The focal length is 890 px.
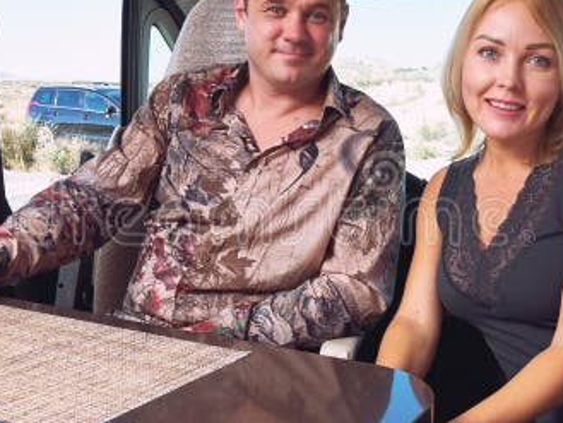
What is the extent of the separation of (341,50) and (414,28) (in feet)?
0.97

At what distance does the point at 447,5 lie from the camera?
3.38 m

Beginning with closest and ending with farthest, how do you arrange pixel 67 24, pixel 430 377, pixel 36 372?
pixel 36 372, pixel 430 377, pixel 67 24

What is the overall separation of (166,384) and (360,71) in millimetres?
2603

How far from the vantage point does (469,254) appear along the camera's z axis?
5.36 ft

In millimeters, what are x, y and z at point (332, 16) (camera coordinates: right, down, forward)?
(111, -423, 1917)

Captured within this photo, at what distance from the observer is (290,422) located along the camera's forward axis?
962 millimetres

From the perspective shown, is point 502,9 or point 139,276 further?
point 139,276

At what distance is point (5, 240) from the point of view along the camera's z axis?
175cm

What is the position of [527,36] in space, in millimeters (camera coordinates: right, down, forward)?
(431, -306, 1552)

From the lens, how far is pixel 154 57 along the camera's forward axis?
12.0 feet

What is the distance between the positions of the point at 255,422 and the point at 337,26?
1188mm

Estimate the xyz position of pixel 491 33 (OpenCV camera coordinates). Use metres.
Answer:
(0.38, -0.32, 1.59)

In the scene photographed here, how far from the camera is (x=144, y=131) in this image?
210cm

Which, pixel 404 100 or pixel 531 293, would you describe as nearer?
pixel 531 293

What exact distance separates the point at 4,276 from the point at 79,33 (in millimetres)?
1788

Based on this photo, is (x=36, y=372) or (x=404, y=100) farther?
(x=404, y=100)

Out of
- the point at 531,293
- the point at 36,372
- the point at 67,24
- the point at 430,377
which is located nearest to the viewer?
the point at 36,372

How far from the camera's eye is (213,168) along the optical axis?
6.54 feet

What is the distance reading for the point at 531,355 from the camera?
1562 mm

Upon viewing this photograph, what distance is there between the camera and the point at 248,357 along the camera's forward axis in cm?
122

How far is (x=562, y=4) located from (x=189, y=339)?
2.87ft

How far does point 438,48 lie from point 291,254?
5.89 ft
